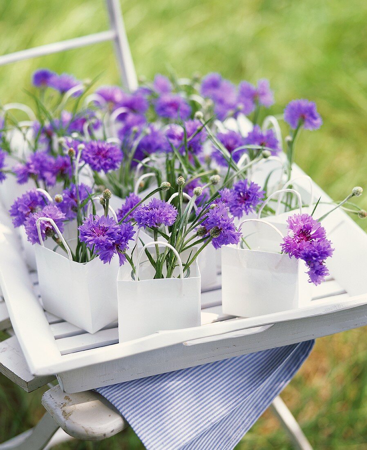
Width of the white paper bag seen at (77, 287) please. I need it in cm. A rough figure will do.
9 centimeters
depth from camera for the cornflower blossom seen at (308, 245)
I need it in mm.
799 millimeters
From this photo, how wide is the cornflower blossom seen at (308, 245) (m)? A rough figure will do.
0.04 meters
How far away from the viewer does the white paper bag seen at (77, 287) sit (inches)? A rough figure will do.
33 inches
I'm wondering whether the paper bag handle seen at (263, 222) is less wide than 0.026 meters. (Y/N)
N
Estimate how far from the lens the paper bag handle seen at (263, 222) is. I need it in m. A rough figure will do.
0.84 meters
